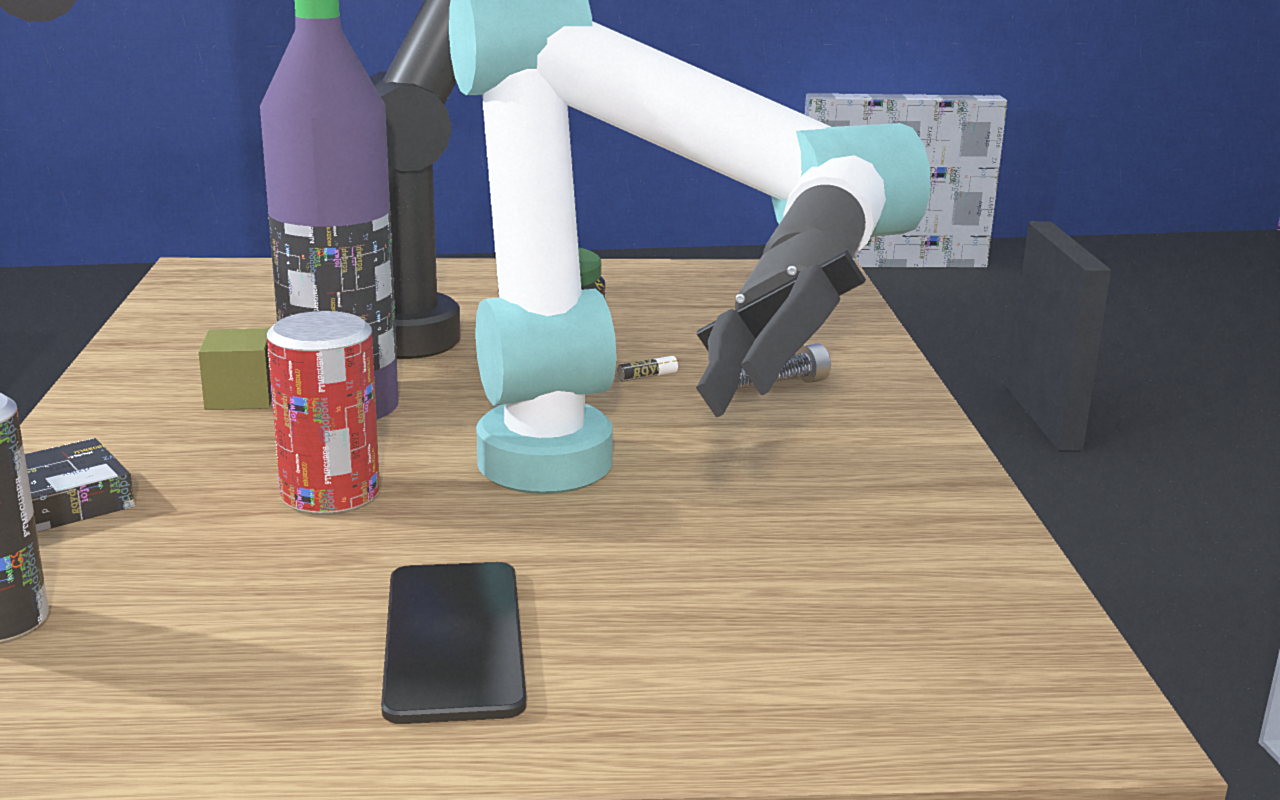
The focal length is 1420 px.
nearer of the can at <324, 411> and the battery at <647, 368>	can
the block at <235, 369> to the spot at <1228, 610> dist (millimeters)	1607
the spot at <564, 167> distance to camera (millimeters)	946
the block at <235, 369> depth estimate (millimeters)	1081
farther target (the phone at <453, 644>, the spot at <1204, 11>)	spot at <1204, 11>
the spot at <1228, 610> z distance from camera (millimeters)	2114
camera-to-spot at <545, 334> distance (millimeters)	941
